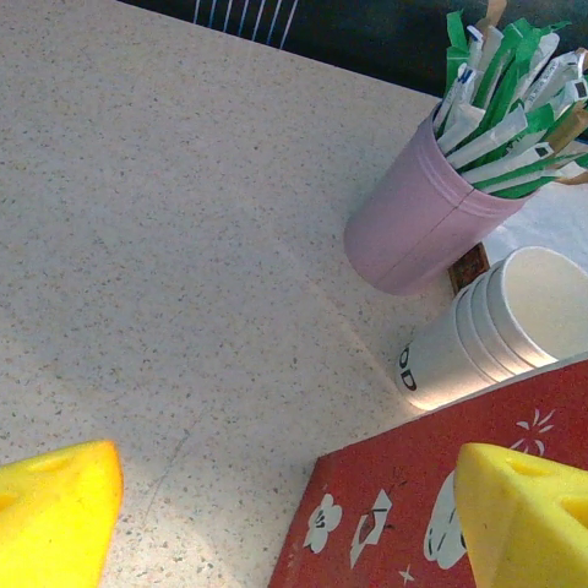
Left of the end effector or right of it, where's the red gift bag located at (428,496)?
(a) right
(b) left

a

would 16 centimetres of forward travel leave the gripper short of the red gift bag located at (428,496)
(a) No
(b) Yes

a

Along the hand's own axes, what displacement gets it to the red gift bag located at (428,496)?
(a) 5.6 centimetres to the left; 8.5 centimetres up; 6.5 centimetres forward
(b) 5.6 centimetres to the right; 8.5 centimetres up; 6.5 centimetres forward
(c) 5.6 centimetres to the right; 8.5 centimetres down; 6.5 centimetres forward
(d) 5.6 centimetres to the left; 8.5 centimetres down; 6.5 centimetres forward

c

